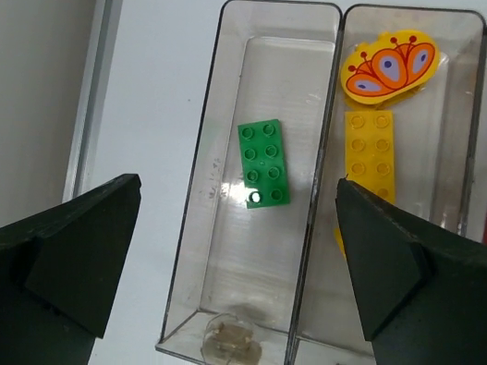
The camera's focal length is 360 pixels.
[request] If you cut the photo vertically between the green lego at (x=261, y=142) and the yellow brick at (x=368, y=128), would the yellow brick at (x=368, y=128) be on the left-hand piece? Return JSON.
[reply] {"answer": "no"}
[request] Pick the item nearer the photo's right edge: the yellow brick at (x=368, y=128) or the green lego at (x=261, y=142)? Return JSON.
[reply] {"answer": "the yellow brick"}
